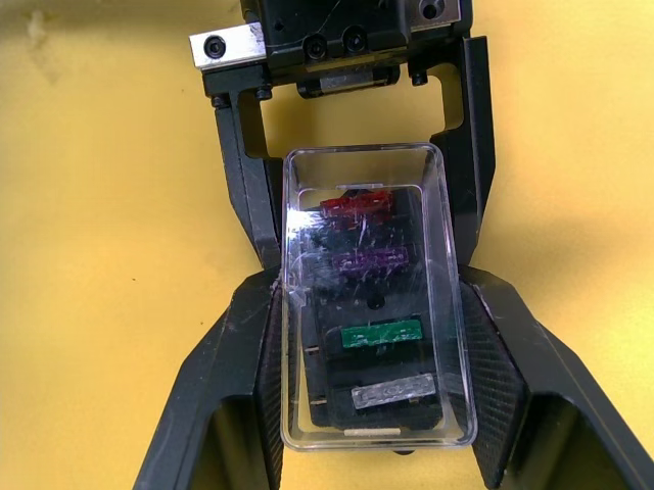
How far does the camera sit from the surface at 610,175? That's 127 millimetres.
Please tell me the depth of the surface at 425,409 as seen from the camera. Approximately 84 millimetres.
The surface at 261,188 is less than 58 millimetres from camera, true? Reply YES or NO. NO.
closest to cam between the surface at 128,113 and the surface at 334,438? The surface at 334,438 is closest.
